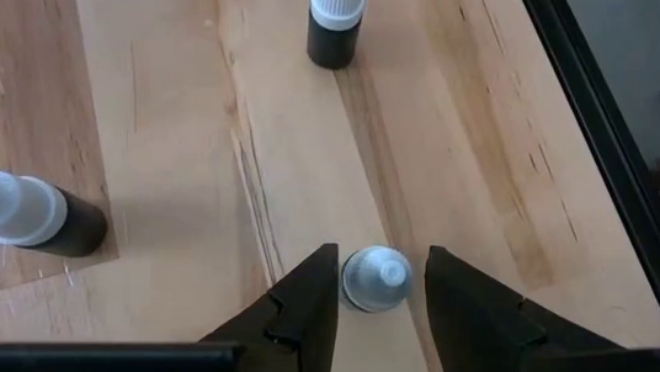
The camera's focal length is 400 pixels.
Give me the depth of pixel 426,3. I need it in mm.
Approximately 177 mm.
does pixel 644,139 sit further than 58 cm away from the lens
yes
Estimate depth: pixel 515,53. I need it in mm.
Estimated at 174 mm.
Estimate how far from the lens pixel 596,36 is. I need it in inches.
About 46.7 in from the camera.
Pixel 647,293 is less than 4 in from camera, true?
no
